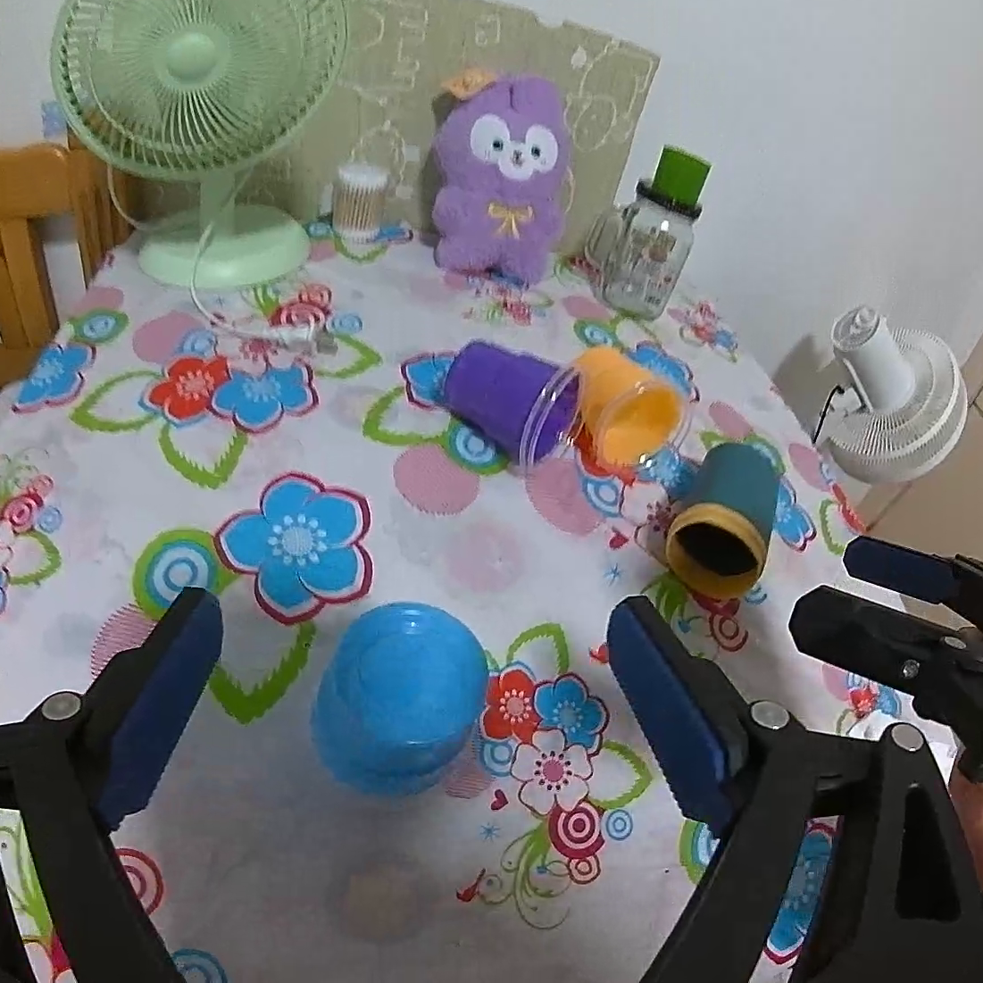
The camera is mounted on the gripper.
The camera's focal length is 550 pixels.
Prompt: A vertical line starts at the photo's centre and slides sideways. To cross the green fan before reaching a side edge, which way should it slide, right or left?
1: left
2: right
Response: 1: left

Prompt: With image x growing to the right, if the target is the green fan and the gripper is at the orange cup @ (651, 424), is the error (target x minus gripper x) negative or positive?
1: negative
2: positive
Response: 1: negative

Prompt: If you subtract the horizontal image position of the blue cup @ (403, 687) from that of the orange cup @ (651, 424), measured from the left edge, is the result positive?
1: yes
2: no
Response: 1: yes

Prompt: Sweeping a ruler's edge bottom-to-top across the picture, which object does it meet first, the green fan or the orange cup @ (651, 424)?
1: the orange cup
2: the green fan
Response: 1: the orange cup

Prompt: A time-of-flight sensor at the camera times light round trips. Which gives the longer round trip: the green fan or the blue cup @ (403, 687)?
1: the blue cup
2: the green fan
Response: 2: the green fan

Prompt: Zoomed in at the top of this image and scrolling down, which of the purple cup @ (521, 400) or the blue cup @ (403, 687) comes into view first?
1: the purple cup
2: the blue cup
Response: 1: the purple cup

